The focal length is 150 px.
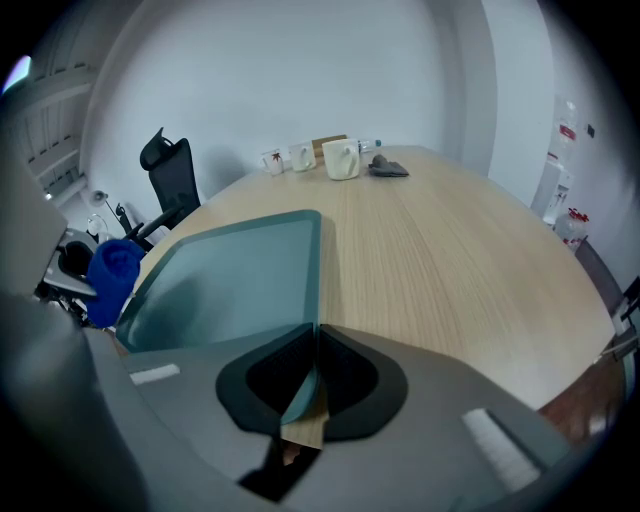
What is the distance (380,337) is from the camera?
0.10 m

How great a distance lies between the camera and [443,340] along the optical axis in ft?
0.26

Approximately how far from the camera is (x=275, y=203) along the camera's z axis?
0.32 m

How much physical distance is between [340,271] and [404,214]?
0.437 ft

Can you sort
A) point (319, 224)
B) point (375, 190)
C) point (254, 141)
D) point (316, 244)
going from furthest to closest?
1. point (254, 141)
2. point (375, 190)
3. point (319, 224)
4. point (316, 244)

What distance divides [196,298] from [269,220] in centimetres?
15.3

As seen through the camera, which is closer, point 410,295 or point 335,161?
point 410,295

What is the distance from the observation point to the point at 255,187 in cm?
48.0

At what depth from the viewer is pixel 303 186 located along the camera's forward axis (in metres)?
0.36

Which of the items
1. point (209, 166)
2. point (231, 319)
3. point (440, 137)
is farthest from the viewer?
point (209, 166)

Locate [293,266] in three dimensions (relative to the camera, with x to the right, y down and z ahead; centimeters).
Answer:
(-2.8, 1.5, 15.9)

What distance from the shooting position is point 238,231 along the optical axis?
9.46 inches

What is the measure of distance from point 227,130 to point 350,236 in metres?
1.11

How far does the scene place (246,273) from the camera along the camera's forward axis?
0.534 ft

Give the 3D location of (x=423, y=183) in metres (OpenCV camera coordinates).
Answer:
(0.216, -0.143, 0.258)

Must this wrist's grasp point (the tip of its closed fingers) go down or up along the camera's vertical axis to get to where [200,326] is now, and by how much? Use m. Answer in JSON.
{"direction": "down", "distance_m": 0.029}

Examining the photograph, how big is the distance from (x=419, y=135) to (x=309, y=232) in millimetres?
918

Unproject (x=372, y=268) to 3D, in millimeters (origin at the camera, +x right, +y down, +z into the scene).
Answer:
(52, 16, 141)

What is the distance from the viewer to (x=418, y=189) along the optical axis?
24.2 centimetres

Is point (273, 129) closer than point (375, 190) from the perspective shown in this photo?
No

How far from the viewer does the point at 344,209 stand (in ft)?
0.77

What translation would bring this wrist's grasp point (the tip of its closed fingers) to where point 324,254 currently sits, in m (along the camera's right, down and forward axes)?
(0.013, -0.050, 0.061)

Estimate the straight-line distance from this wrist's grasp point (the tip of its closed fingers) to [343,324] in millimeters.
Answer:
26

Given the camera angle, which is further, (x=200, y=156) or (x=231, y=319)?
(x=200, y=156)

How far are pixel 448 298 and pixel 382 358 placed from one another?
0.09 metres

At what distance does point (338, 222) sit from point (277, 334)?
160 mm

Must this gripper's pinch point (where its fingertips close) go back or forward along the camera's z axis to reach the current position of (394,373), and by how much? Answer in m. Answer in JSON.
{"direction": "back", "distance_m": 0.056}
